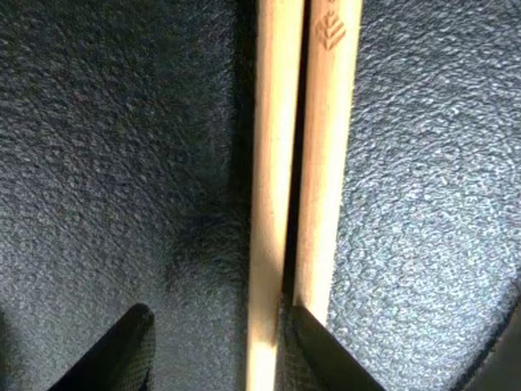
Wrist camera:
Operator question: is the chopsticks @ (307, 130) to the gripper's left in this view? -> no
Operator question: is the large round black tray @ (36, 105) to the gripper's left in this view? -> yes
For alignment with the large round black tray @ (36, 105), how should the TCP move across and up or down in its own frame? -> 3.4 cm left, then 4.8 cm up
